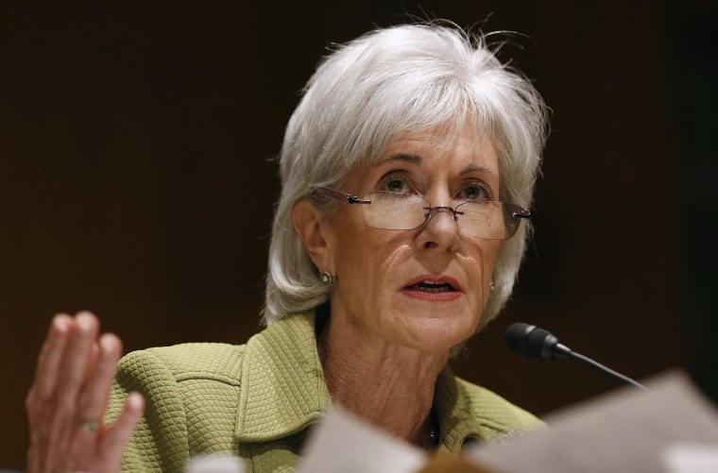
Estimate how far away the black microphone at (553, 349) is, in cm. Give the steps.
Opposite edges: (506, 344), (644, 386)
True size across the view ~ 10.2 cm
Apparent size = sqrt((644 - 506)**2 + (386 - 344)**2) = 144 px
Focal length ~ 3840 px
Distance = focal length * true size / apparent size = 3840 * 10.2 / 144 = 272.0 cm
